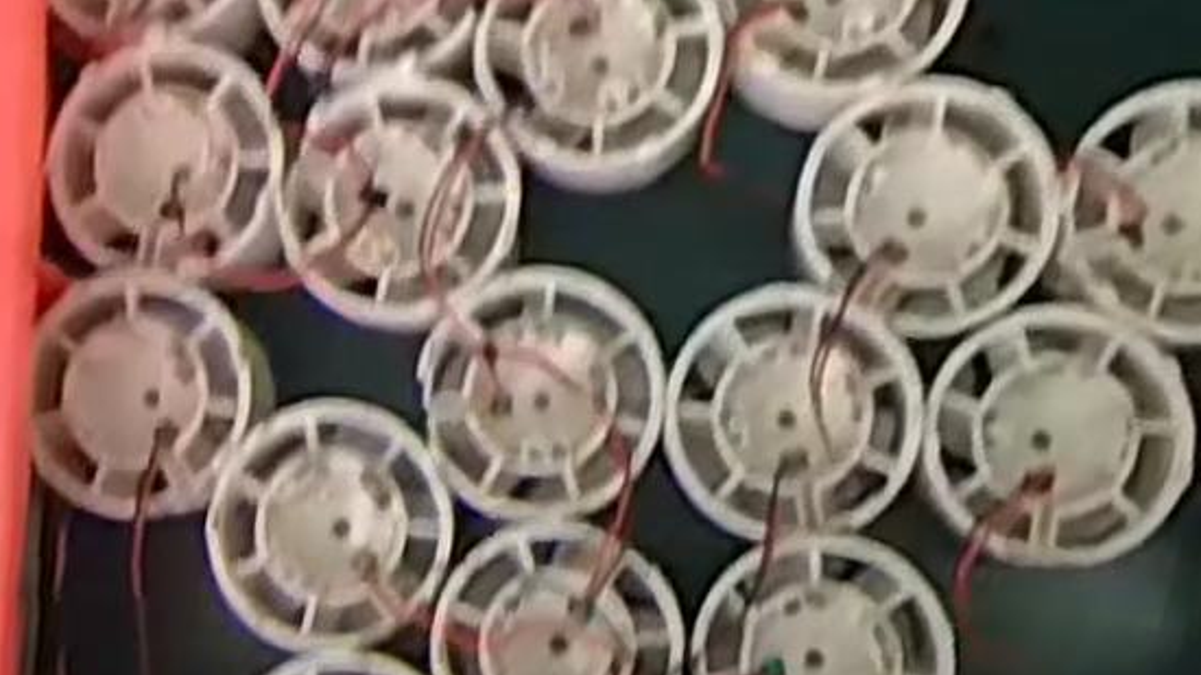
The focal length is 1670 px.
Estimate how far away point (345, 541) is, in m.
0.357
